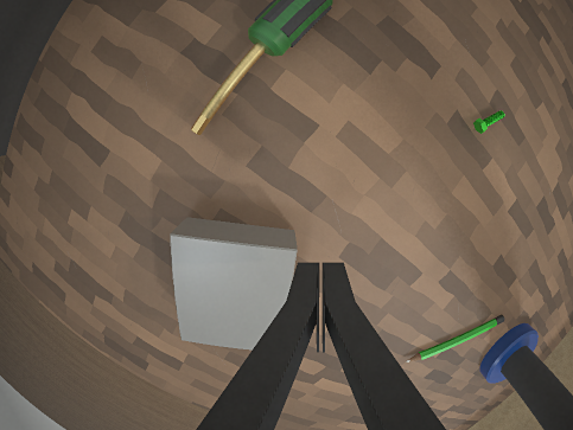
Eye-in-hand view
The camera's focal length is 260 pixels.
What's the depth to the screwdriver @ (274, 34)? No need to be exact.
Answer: ~0.11 m
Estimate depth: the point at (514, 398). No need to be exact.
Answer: ~0.28 m
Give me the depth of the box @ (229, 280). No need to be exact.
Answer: ~0.14 m
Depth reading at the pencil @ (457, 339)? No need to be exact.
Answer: ~0.19 m
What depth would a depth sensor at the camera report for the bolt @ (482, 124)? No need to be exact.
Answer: ~0.13 m
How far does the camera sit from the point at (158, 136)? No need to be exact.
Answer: ~0.14 m
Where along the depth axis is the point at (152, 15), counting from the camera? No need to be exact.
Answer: ~0.12 m
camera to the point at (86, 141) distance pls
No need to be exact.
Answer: ~0.14 m
